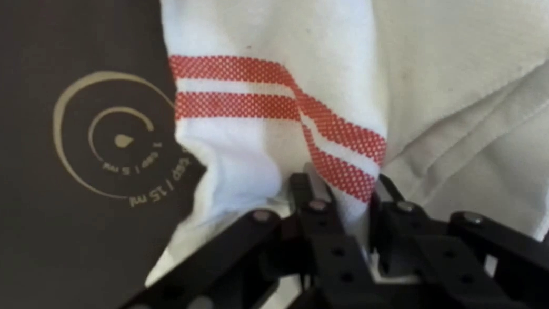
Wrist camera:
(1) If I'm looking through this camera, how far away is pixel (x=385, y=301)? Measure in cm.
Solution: 7.9 cm
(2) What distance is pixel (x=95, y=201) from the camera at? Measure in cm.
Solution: 18.0 cm
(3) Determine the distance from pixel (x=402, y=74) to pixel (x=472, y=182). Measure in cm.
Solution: 5.7 cm
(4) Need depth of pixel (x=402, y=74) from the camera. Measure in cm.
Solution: 15.8 cm
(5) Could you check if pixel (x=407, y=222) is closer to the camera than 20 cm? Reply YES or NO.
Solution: YES
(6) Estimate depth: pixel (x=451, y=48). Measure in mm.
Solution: 150 mm
